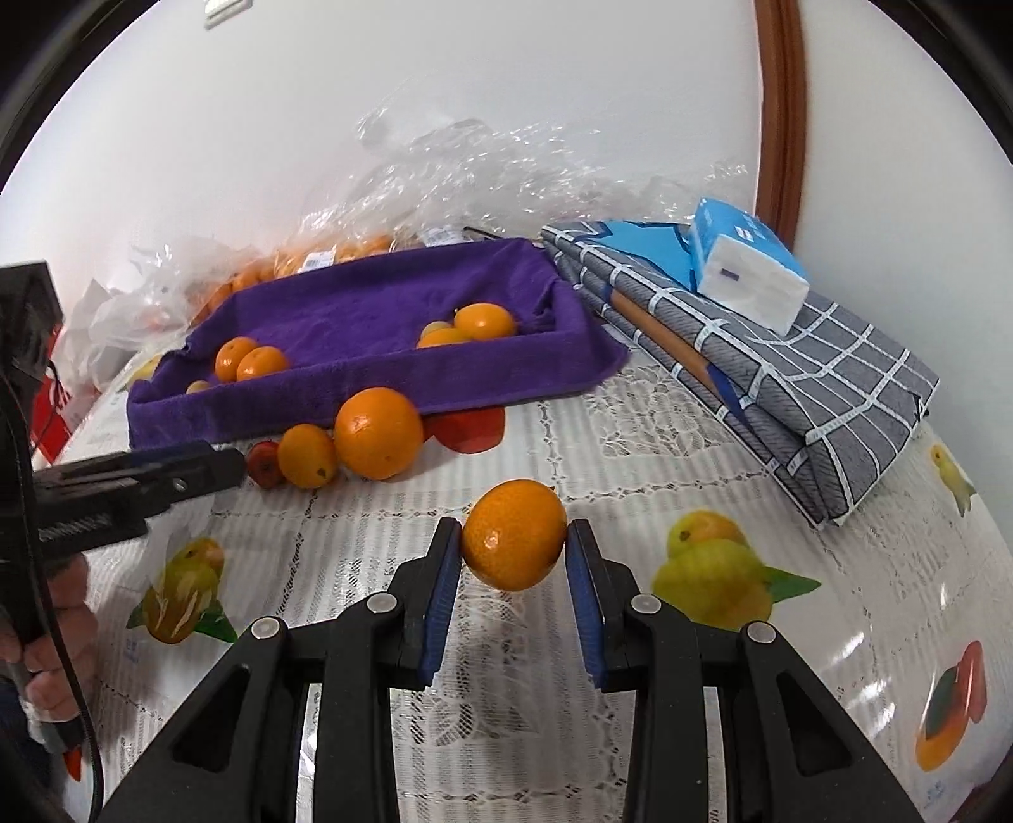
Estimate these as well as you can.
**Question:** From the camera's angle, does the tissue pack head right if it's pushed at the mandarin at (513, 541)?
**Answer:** No

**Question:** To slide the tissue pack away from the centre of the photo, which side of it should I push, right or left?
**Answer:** Left

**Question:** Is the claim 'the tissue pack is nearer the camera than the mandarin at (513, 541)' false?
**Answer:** Yes

